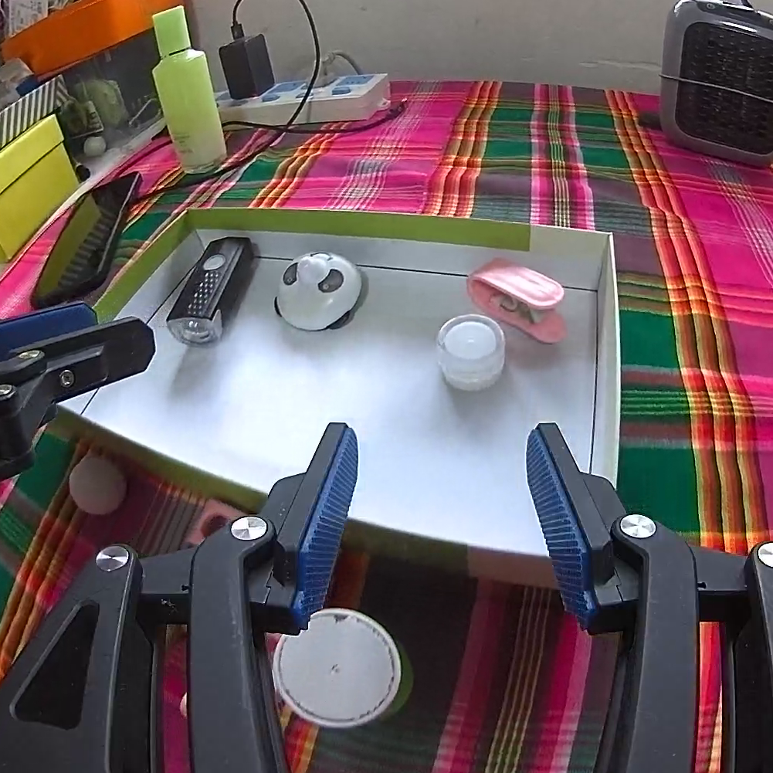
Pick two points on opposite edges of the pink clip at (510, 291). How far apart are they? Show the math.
Actual size: about 4.4 cm
Edge pixels: (473, 273), (563, 318)
Apparent size = sqrt((563 - 473)^2 + (318 - 273)^2) = 101 px
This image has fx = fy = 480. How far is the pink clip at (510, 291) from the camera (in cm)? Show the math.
Depth = focal length * actual size / apparent size = 480 * 4.4 / 101 = 20.9 cm
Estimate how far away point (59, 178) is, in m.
0.389
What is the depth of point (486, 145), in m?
0.357
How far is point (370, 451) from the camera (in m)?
0.175
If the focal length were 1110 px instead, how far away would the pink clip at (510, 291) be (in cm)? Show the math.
Depth = focal length * actual size / apparent size = 1110 * 4.4 / 101 = 48.4 cm
